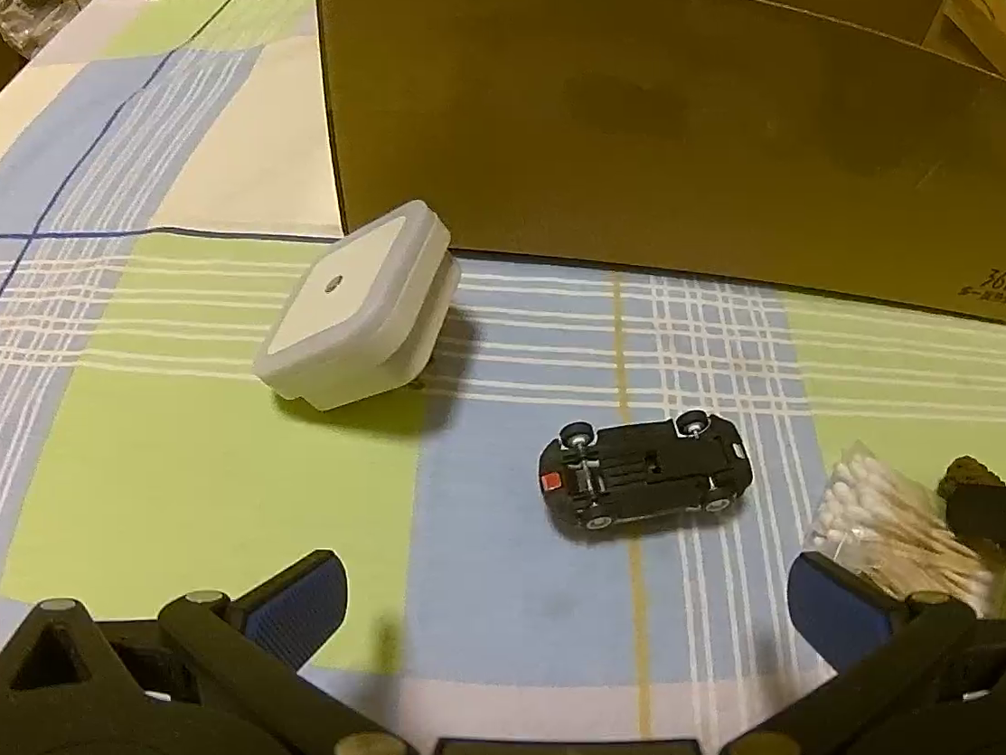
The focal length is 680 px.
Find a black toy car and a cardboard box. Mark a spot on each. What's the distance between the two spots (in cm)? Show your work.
Black toy car: at (689, 463), depth ~ 20.6 cm
Cardboard box: at (543, 55), depth ~ 19.4 cm
Difference in the image plane ~ 13.6 cm
Depth difference = 20.6 - 19.4 = 1.2 cm
Straight-line distance = sqrt(difference in the image plane**2 + depth difference**2) = sqrt(13.6**2 + 1.2**2) = 13.7 cm
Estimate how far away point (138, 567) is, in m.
0.178
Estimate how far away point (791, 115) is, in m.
0.208
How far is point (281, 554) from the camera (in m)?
0.190
